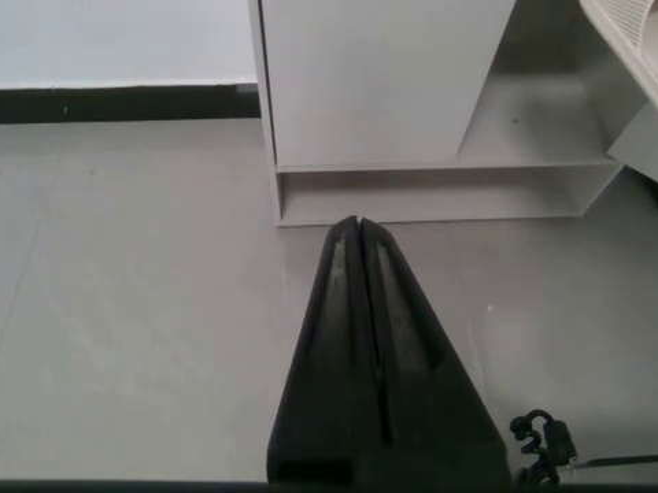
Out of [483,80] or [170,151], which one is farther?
[170,151]

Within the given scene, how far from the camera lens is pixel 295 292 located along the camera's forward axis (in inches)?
27.66

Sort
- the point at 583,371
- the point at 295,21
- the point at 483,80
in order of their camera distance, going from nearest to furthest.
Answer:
the point at 295,21, the point at 483,80, the point at 583,371

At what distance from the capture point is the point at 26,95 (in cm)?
81.9

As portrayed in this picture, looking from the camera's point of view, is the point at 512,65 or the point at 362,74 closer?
the point at 362,74

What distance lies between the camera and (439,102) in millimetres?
565

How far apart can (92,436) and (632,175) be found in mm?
1015

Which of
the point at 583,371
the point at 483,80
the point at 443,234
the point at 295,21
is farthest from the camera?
the point at 443,234

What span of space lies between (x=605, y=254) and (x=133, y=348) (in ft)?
2.564

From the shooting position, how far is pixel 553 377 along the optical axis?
656 millimetres

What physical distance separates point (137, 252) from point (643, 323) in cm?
81.9

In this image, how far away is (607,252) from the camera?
0.775 m

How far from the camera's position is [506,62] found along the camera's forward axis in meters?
0.774

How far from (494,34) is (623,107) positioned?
0.295 m

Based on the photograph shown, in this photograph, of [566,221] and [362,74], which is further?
[566,221]

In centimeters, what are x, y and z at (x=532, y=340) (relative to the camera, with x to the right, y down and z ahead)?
(30.8, 14.4, 68.4)

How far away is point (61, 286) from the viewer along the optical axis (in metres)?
0.688

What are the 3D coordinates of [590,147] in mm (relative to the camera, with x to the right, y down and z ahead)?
(395, -151, 687)

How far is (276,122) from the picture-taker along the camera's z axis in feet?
1.855

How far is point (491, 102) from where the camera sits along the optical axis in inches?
28.59

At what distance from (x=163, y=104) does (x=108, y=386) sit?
531 millimetres

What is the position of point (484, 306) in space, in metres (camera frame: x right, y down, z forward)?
(0.244, 0.095, 0.711)

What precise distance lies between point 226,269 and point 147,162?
279 millimetres
